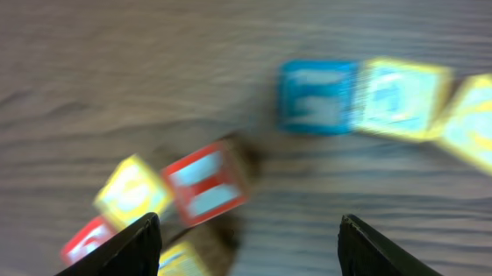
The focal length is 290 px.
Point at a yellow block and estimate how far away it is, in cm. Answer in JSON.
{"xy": [134, 194], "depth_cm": 13.3}
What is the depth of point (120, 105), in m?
0.171
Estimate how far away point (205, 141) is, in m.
0.160
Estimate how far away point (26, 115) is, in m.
0.185
